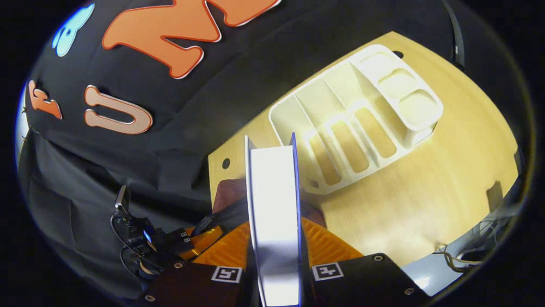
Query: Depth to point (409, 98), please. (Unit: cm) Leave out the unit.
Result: 24.1
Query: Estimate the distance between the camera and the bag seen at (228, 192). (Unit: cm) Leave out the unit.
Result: 53.0
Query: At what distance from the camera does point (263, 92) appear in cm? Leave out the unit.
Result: 53.7
